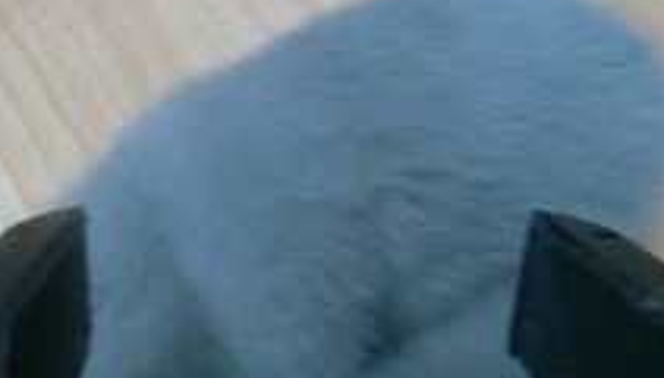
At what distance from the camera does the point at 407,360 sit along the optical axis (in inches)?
4.24

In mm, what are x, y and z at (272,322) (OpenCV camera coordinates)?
(-10, 21, 108)

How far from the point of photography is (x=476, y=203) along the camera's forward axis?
0.124 metres

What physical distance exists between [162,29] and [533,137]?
0.349 ft

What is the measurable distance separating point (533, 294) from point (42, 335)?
0.061 metres

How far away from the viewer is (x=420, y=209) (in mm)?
121

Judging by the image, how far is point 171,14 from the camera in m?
0.192

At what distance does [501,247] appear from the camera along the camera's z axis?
12.1cm

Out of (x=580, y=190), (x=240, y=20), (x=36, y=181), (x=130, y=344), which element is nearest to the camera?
(x=130, y=344)

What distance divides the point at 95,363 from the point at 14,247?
37 mm

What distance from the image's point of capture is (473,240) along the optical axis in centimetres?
12.0

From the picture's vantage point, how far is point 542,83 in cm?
14.1

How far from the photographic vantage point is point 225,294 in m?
0.112

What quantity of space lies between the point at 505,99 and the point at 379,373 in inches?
2.40

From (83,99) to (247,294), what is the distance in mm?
93

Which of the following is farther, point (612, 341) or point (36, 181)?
point (36, 181)

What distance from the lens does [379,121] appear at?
13.3 cm

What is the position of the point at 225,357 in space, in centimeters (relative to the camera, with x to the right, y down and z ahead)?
(-1.7, 2.7, 10.6)

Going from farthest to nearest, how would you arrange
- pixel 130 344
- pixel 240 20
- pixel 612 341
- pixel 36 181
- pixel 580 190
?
1. pixel 240 20
2. pixel 36 181
3. pixel 580 190
4. pixel 130 344
5. pixel 612 341

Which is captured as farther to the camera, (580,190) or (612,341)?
(580,190)

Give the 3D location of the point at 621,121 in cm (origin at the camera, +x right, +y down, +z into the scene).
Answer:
(5.4, -1.3, 13.9)

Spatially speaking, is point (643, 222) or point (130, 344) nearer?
point (130, 344)

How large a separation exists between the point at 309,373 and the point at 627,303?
0.157ft
